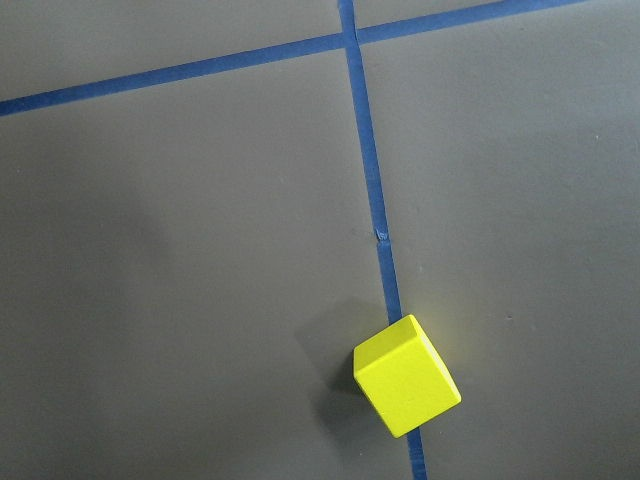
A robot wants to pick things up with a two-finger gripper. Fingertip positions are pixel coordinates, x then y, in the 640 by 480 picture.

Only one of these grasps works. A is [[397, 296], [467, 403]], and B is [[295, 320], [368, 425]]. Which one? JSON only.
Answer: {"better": "A", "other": "slips"}

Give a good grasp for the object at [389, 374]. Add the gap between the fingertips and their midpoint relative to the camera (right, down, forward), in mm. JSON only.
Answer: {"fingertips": [[357, 395], [449, 341]], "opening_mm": 72, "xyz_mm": [55, 84, 310]}

